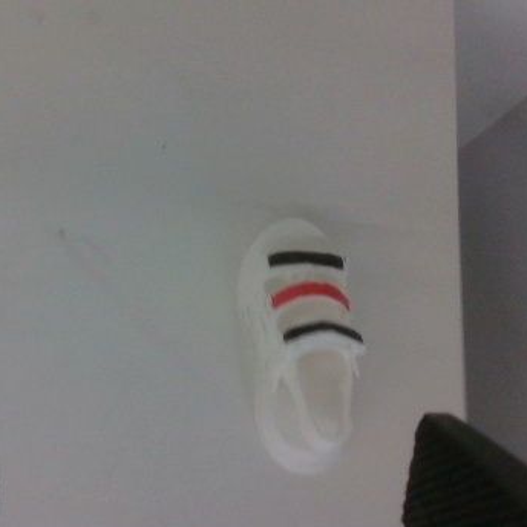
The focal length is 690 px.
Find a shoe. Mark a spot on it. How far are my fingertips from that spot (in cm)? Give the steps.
Where the fingertips would meet: at (205, 458), depth: about 11.9 cm
Shoe: at (304, 345), depth: about 36.9 cm
Forward = object depth - fingertip depth = 36.9 - 11.9 = 25.0 cm
Right of the fingertips: about 6.6 cm
Down from the fingertips: about 0.6 cm
Straight-line distance = sqrt(forward^2 + right^2 + down^2) = sqrt(25.0^2 + 6.6^2 + 0.6^2) = 25.9 cm
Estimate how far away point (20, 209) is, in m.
0.389
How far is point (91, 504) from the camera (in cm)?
35.3
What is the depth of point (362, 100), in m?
0.435
